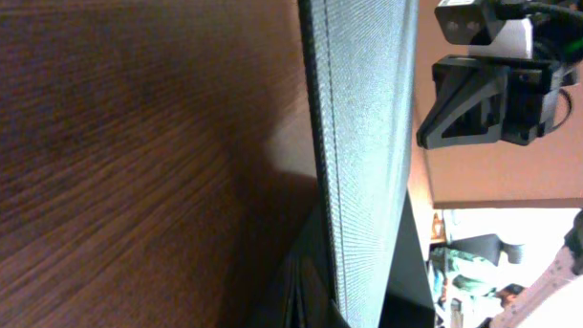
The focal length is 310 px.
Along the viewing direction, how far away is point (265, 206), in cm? 22 cm
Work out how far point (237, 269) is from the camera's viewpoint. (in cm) 19 cm
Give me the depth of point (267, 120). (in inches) 9 in
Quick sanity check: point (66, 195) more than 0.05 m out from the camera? yes
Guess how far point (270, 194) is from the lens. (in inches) 9 in
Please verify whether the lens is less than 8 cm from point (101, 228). no
